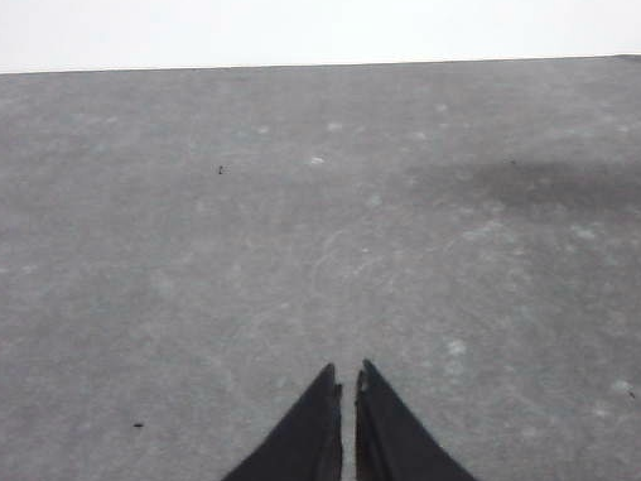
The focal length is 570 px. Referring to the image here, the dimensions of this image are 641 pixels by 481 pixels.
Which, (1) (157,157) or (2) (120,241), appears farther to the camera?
(1) (157,157)

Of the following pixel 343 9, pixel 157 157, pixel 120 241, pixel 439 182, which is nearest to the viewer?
pixel 120 241

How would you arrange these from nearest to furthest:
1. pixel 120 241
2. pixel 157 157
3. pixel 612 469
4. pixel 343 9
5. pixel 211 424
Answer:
pixel 612 469 → pixel 211 424 → pixel 120 241 → pixel 157 157 → pixel 343 9

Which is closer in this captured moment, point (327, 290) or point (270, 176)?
point (327, 290)

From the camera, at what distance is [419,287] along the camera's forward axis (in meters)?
0.328

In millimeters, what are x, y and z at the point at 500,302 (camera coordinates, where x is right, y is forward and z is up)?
(100, 314, -34)

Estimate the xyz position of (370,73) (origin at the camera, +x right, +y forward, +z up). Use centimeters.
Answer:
(5.8, 66.8, 19.4)

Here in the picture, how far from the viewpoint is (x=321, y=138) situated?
51.5 centimetres

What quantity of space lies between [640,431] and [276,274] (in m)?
0.203

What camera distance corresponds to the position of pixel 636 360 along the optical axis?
0.274 metres

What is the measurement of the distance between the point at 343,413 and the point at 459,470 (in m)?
0.032

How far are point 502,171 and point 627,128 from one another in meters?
0.158

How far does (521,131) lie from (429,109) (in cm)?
9.8

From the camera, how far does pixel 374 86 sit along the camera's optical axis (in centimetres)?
63.2

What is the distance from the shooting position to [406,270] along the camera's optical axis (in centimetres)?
34.2

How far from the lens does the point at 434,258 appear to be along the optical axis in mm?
353

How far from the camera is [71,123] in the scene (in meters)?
0.560

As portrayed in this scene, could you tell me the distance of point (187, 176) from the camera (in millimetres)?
459

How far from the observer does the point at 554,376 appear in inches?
10.53

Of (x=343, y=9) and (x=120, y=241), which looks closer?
(x=120, y=241)

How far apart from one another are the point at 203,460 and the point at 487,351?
0.470 feet

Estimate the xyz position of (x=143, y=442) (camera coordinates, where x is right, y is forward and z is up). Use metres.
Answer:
(-0.075, 0.247, -0.085)

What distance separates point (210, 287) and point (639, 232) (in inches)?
10.90
